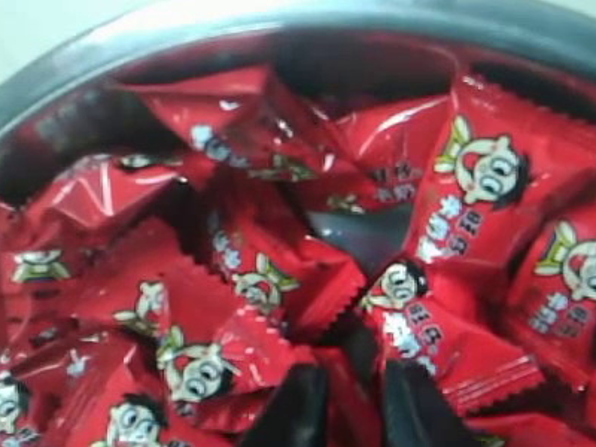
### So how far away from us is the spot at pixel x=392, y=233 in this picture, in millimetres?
149

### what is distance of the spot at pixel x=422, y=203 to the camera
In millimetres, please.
129

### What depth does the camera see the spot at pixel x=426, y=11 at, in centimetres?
11.1

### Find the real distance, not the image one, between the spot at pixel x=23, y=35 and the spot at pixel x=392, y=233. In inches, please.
4.0

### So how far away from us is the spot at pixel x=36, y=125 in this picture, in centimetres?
14.3

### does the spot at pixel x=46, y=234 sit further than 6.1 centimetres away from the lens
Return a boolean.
true

